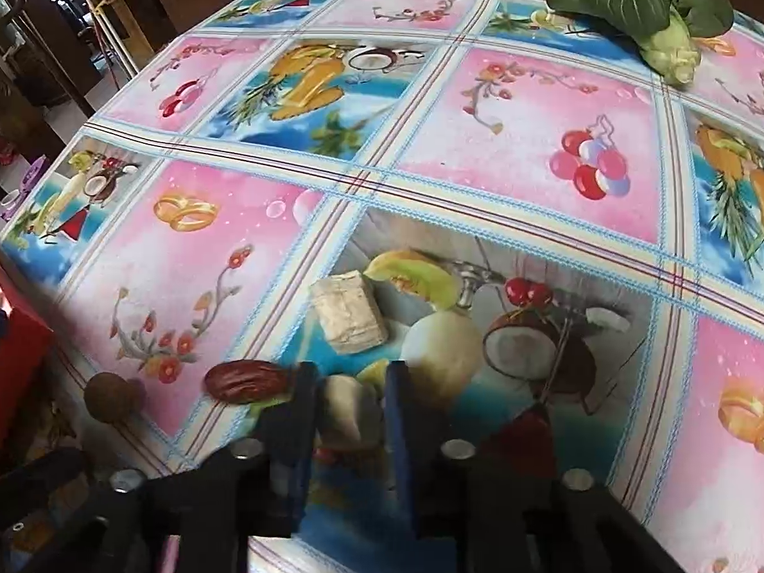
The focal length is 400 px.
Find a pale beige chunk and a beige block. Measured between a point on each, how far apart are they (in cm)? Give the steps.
Pale beige chunk: at (350, 418), depth ~ 11.4 cm
Beige block: at (350, 312), depth ~ 12.3 cm
Difference in the image plane ~ 3.1 cm
Depth difference = 12.3 - 11.4 = 0.9 cm
Distance = sqrt(difference in the image plane**2 + depth difference**2) = sqrt(3.1**2 + 0.9**2) = 3.2 cm
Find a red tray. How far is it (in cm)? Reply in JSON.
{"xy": [26, 341], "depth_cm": 15.1}
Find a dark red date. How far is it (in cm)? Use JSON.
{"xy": [248, 381], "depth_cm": 12.5}
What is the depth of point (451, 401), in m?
0.122
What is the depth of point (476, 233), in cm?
15.1
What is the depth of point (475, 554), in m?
0.049
